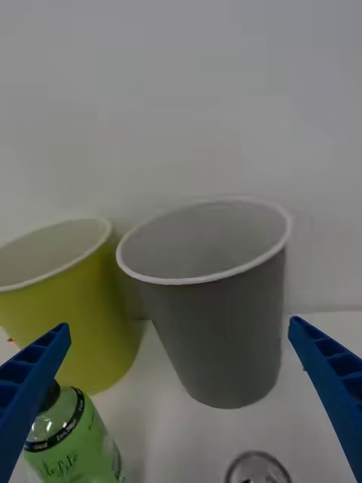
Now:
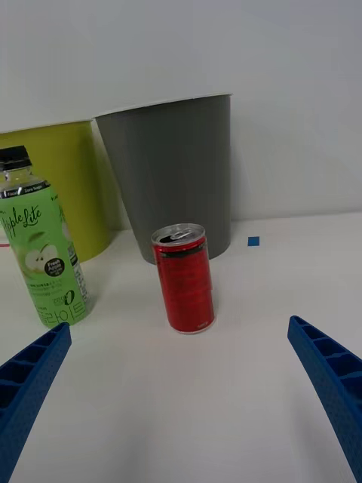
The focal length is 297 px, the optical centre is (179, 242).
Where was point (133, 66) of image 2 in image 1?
[155, 163]
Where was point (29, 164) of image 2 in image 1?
[58, 393]
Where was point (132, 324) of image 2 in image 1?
out of view
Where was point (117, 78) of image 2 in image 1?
[136, 175]
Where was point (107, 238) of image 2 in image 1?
[135, 345]
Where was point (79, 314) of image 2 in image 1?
out of view
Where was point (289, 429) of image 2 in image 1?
out of view
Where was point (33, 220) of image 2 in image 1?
[70, 467]
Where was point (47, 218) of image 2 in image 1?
[86, 455]
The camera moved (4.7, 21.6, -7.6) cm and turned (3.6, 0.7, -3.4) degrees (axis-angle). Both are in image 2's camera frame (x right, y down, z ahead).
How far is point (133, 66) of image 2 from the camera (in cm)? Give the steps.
Match in image 1: (155, 163)
Lens distortion: small
Without the rotation = (155, 163) rotated by (-3.6, -0.7, 3.4) degrees = (156, 181)
Parallax in y = 181 - 66 = 115 px
Pixels from centre = 181 - 242 = -61 px
Depth = (focal length * move down - pixels from centre * move ahead) / parallax = (297 * 21.6 - (-61) * (-7.6)) / 115 = (6415.2 - 463.6) / 115 = 5951.6 / 115 = 51.8 cm
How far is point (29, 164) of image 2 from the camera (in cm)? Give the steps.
Match in image 1: (58, 393)
Lens distortion: small
Without the rotation = (58, 393) rotated by (-3.6, -0.7, 3.4) degrees = (40, 410)
Parallax in y = 410 - 164 = 246 px
Pixels from centre = 410 - 242 = 168 px
Depth = (focal length * move down - pixels from centre * move ahead) / parallax = (297 * 21.6 - 168 * (-7.6)) / 246 = (6415.2 - (-1276.8)) / 246 = 7692 / 246 = 31.3 cm
